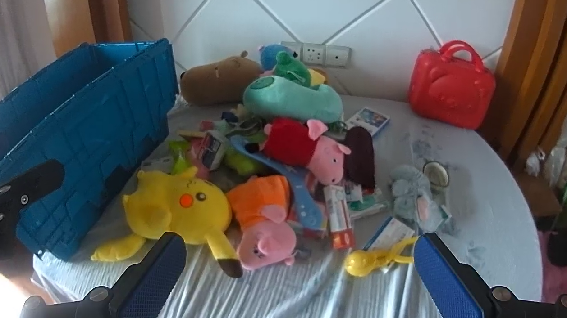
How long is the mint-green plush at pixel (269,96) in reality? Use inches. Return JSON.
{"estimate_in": 9}
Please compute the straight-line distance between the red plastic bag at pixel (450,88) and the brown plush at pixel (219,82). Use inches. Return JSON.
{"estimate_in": 30}
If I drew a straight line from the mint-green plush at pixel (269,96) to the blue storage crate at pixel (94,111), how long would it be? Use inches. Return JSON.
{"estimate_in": 15}
